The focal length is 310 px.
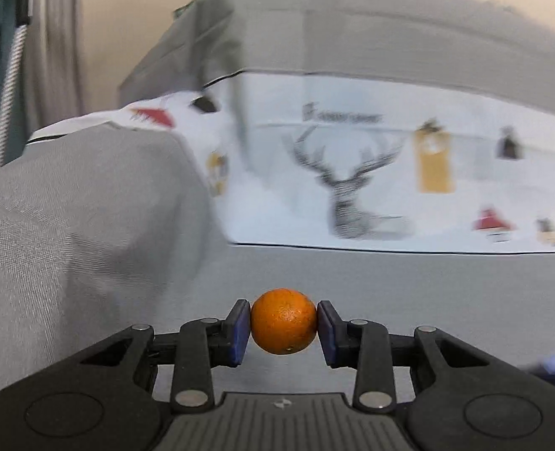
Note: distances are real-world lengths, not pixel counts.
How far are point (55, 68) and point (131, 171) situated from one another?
2.155 feet

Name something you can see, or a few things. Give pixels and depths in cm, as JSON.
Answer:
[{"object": "small orange tangerine", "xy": [283, 322], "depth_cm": 13.7}, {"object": "raised grey armrest", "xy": [64, 224], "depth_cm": 16.1}]

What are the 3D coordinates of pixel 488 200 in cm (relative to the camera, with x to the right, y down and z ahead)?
(36.4, -4.5, 45.2)

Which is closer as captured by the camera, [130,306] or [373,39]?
[130,306]

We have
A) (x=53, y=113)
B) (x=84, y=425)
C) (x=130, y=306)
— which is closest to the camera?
(x=84, y=425)

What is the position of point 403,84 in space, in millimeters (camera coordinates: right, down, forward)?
(216, -247, 473)

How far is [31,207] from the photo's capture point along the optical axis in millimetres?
151

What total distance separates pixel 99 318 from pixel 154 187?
132mm

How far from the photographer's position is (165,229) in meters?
0.282

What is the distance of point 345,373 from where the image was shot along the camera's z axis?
239mm

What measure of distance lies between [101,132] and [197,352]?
0.287 metres

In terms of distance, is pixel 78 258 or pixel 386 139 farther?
pixel 386 139

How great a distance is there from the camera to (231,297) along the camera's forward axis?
322mm

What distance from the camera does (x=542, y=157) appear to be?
44.3cm

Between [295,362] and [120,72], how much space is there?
0.827 metres

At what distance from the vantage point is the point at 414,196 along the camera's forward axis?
1.531 feet

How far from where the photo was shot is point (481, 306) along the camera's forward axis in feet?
0.977

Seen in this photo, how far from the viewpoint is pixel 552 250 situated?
37.9 centimetres
